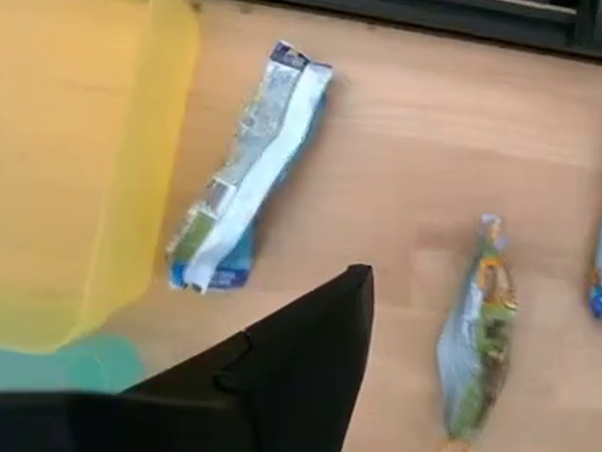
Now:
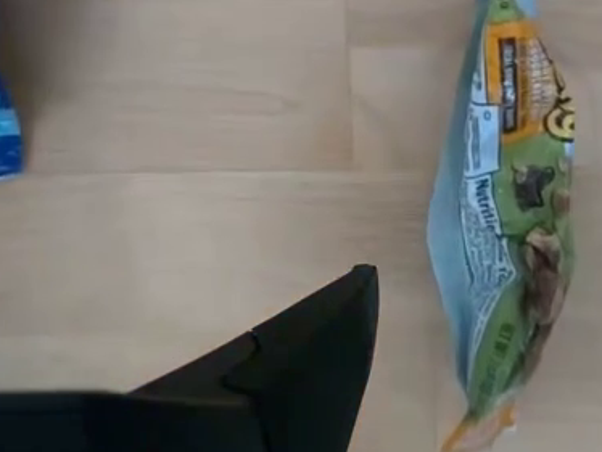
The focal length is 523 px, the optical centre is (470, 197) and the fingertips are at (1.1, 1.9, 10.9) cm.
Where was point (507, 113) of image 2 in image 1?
[486, 293]
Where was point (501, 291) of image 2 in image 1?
[472, 378]
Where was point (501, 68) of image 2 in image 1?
[486, 275]
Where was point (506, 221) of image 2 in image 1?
[479, 342]
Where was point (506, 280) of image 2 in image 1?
[476, 372]
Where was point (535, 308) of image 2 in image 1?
[488, 387]
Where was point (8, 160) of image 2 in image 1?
[240, 280]
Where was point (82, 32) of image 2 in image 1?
[291, 225]
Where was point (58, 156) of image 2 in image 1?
[260, 281]
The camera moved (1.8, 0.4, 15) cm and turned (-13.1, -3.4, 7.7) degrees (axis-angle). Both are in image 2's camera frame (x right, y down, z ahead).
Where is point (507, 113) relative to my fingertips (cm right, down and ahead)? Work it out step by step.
Same point in image 1: (486, 293)
Lens distortion: small
Corrected for the turn = (486, 293) rotated by (13.1, 3.4, -7.7) degrees = (521, 168)
Disparity in y = 168 - 113 = 55 px
Pixels from centre = 168 - 197 = -29 px
Depth = (focal length × move down - pixels from centre × move ahead) / disparity = (523 × 0.4 - (-29) × 15) / 55 = (209.2 - (-435)) / 55 = 644.2 / 55 = 11.7 cm
Right of the camera = (x - centre x) × depth / focal length = (507 - 470) × 11.7 / 523 = 0.8 cm
Down from the camera = (y - centre y) × depth / focal length = (113 - 197) × 11.7 / 523 = -1.9 cm
From the fingertips = (right, down, depth) - fingertips = (0.8, -1.9, 11.7) - (1.1, 1.9, 10.9) = (-0.3, -3.8, 0.8) cm
Between the fingers? no
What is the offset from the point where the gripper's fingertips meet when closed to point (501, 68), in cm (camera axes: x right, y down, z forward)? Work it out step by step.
Same point in image 1: (486, 275)
Lens distortion: small
Corrected for the turn = (486, 275) rotated by (13.1, 3.4, -7.7) degrees = (519, 150)
Disparity in y = 150 - 68 = 82 px
Pixels from centre = 150 - 197 = -47 px
Depth = (focal length × move down - pixels from centre × move ahead) / disparity = (523 × 0.4 - (-47) × 15) / 82 = (209.2 - (-705)) / 82 = 914.2 / 82 = 11.1 cm
Right of the camera = (x - centre x) × depth / focal length = (501 - 470) × 11.1 / 523 = 0.7 cm
Down from the camera = (y - centre y) × depth / focal length = (68 - 197) × 11.1 / 523 = -2.7 cm
From the fingertips = (right, down, depth) - fingertips = (0.7, -2.7, 11.1) - (1.1, 1.9, 10.9) = (-0.4, -4.6, 0.2) cm
Between the fingers? no
